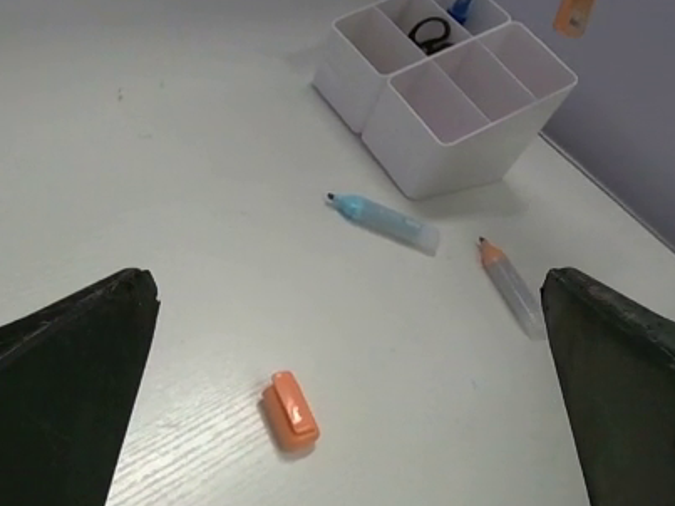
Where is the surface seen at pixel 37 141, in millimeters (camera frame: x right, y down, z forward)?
(-220, -82, 486)

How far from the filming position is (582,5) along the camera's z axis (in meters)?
0.517

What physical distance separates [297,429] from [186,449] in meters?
0.062

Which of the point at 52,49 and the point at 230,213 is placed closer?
the point at 230,213

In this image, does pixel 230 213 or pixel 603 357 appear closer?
pixel 603 357

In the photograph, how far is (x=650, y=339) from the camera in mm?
96

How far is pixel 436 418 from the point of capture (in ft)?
1.462

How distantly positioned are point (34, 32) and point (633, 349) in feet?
1.974

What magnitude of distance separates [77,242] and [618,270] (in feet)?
1.629

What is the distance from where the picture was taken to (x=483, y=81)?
614 mm

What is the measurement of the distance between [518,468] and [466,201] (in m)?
0.269

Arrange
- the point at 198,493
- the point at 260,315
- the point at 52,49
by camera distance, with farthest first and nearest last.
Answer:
the point at 52,49, the point at 260,315, the point at 198,493

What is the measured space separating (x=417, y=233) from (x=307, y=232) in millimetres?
98

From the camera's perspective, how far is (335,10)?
31.92 inches

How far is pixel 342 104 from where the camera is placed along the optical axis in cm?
64.0

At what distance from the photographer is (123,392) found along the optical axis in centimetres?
13.8

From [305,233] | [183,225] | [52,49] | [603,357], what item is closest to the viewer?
[603,357]

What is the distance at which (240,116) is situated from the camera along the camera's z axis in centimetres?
59.4

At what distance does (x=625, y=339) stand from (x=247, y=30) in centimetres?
66.7

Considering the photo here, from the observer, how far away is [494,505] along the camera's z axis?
1.366 ft

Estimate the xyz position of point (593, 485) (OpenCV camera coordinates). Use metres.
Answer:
(0.047, 0.043, 0.121)

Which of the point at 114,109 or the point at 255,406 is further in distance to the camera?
the point at 114,109

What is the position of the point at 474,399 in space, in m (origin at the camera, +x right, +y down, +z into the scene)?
(0.098, 0.104, 0.469)
